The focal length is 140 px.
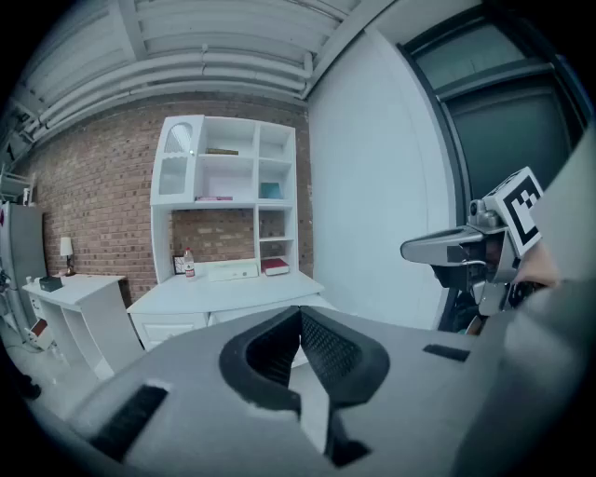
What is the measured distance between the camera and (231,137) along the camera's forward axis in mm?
1012

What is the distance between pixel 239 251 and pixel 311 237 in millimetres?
723

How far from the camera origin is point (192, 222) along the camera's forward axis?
1008 mm

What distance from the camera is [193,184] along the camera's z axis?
730 millimetres

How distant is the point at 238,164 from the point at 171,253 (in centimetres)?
92.4

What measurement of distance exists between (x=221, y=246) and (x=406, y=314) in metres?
1.419

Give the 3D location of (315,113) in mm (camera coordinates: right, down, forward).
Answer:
(193, -1391, 1261)

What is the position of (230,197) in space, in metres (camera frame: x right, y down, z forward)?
(-0.450, -0.266, 0.868)

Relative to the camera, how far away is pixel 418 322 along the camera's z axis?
565 millimetres

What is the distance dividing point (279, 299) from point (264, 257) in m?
0.680

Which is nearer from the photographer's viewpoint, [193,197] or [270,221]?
[193,197]

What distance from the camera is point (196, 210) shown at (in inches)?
40.01

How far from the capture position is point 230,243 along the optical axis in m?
1.146

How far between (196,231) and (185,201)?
0.384m

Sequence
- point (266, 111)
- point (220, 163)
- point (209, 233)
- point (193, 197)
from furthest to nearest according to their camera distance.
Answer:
point (266, 111) → point (209, 233) → point (220, 163) → point (193, 197)

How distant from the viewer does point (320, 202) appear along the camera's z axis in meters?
1.320

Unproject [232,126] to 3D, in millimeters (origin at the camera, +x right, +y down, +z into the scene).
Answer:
(-514, -875, 873)

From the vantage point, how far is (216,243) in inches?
43.30

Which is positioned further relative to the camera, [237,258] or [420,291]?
[237,258]

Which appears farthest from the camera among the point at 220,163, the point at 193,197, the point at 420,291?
the point at 220,163

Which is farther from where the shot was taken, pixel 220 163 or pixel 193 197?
pixel 220 163

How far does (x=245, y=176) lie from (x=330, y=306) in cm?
114.8

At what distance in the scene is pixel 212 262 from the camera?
3.420 ft
